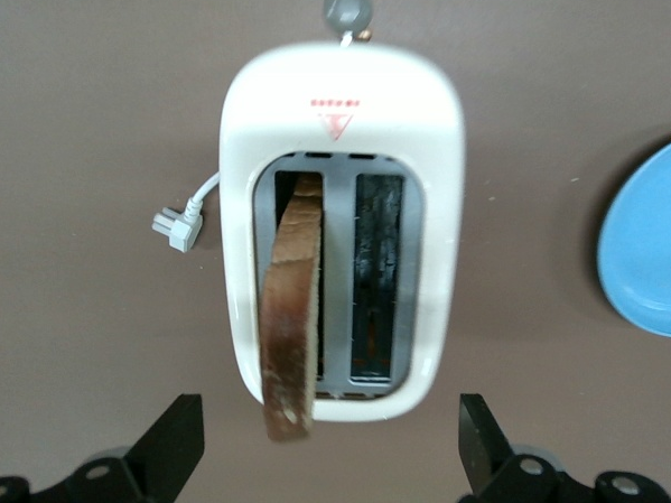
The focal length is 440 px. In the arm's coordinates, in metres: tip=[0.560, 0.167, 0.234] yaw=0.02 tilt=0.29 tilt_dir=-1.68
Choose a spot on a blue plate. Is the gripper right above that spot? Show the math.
Blue plate: pixel (655, 248)
Where the gripper would land: (346, 291)
Gap right in the image ≈ 0.271 m
Gap up in the image ≈ -0.038 m, after correcting for the viewing angle (in raw pixels, the point is above the landing spot)
Image right, in the arm's axes = (cos(yaw), sin(yaw)) = (cos(0.02), sin(0.02)) = (1.000, 0.020)
Image up, in the arm's axes = (-sin(yaw), cos(yaw)) = (-0.020, 1.000)
Move = gap right × image right + gap up × image up = 0.271 × (1.000, 0.020) + (-0.038) × (-0.020, 1.000) = (0.272, -0.033) m
Target = tip + move = (0.560, 0.167) + (0.272, -0.033) = (0.832, 0.134) m
Distance to move = √(0.272² + (-0.033)²) = 0.274 m
Lined up (within 0.02 m)? 0.274 ≥ 0.02, so no
